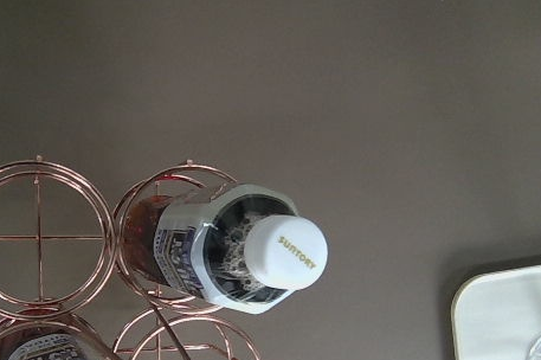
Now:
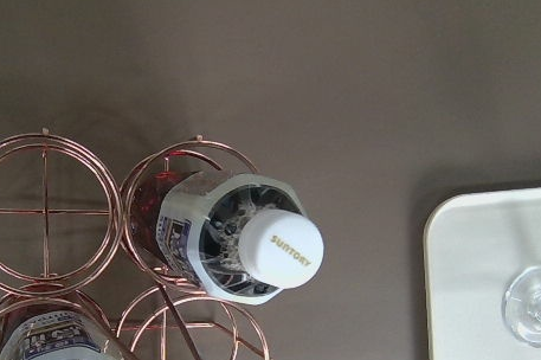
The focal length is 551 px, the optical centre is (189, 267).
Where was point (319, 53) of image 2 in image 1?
[352, 159]
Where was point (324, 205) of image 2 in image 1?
[363, 288]
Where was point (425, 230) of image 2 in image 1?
[452, 305]
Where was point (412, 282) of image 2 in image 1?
[443, 349]
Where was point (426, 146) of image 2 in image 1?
[451, 231]
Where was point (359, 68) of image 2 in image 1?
[388, 168]
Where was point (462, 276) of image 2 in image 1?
[488, 342]
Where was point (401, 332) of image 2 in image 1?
out of view
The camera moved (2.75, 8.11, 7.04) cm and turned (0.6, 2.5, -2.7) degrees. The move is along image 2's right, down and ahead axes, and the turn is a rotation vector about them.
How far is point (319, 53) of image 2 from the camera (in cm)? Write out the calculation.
Match in image 1: (352, 159)
Lens distortion: small
With the camera's turn undone = (352, 159) rotated by (-0.6, -2.5, 2.7) degrees = (331, 173)
Disparity in y = 173 - 53 = 120 px
Pixels from centre = 173 - 267 = -94 px
Depth = (focal length * move down - pixels from centre * move ahead) / disparity = (551 * 8.11 - (-94) * 7.04) / 120 = (4468.61 - (-661.76)) / 120 = 5130.37 / 120 = 42.8 cm
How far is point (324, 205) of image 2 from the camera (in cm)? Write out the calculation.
Match in image 1: (363, 288)
Lens distortion: small
With the camera's turn undone = (363, 288) rotated by (-0.6, -2.5, 2.7) degrees = (336, 301)
Disparity in y = 301 - 205 = 96 px
Pixels from centre = 301 - 267 = 34 px
Depth = (focal length * move down - pixels from centre * move ahead) / disparity = (551 * 8.11 - 34 * 7.04) / 96 = (4468.61 - 239.36) / 96 = 4229.25 / 96 = 44.1 cm
